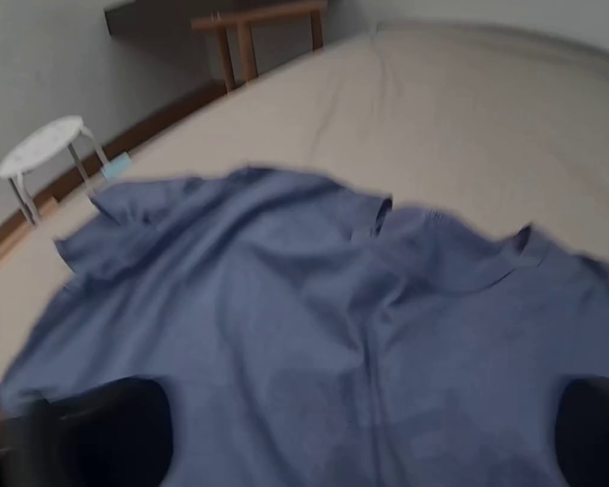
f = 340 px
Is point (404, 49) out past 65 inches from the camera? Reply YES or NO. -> NO.
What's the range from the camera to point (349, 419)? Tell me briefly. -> 7.2 inches, roughly.
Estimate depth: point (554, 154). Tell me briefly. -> Roughly 13.6 inches.
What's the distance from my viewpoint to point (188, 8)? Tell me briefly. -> Close to 36.9 inches.
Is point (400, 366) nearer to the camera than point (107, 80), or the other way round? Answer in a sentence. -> Point (400, 366) is nearer.
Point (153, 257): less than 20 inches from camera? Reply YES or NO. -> YES.
